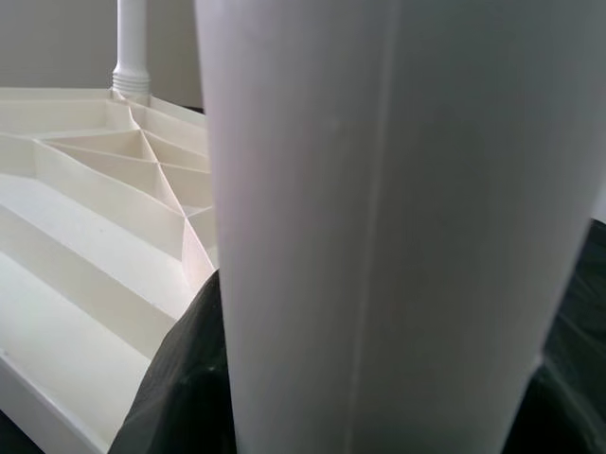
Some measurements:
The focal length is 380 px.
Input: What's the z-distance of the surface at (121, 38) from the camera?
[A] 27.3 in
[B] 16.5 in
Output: B
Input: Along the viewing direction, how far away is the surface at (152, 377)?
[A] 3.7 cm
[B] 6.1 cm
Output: B
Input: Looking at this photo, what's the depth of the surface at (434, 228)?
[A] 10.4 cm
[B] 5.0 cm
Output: B
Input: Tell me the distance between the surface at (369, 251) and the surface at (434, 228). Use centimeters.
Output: 0.9 cm
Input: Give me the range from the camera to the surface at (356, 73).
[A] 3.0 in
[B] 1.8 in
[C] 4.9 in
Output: B
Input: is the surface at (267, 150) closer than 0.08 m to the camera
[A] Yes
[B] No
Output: A
